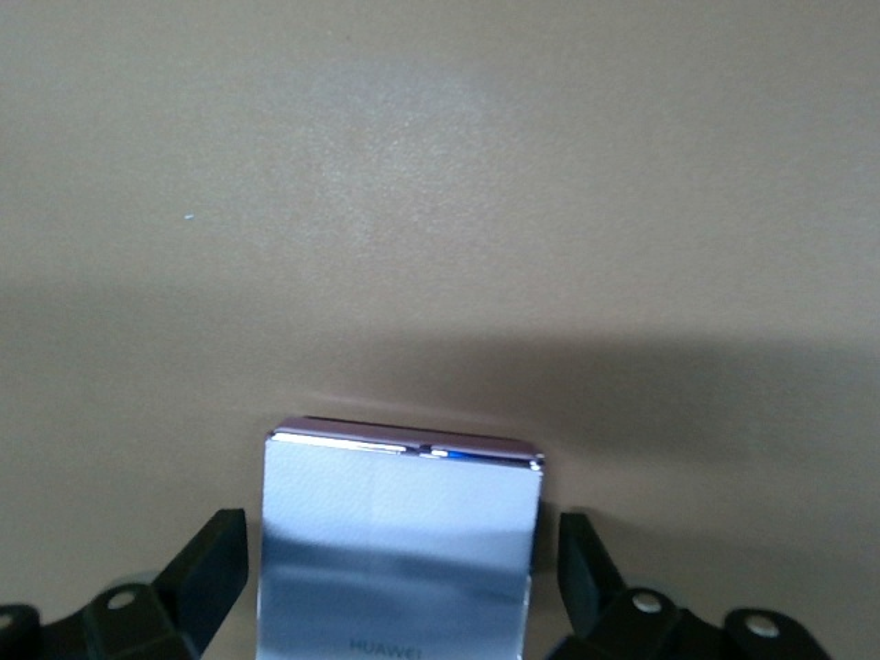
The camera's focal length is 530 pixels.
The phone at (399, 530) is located 0.027m from the end effector's fingertips.
